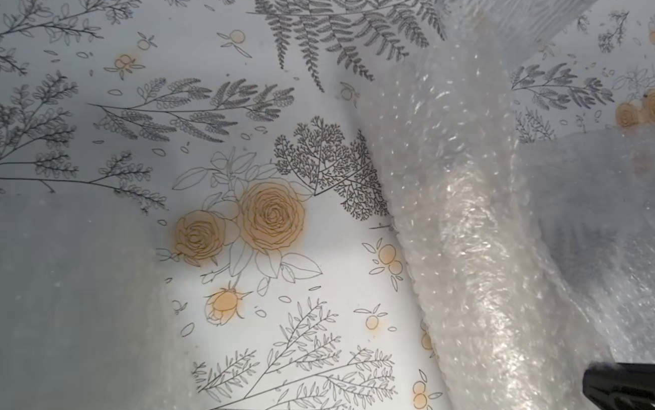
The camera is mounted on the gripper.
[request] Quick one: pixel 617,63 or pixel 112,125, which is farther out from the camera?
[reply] Pixel 617,63 is further away.
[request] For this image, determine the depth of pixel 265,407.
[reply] Estimated at 7.3 in.
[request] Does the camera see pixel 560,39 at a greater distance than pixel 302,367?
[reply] yes
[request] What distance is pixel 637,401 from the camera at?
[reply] 5.7 in or so.
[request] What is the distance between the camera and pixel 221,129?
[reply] Pixel 221,129 sits about 8.1 in away.
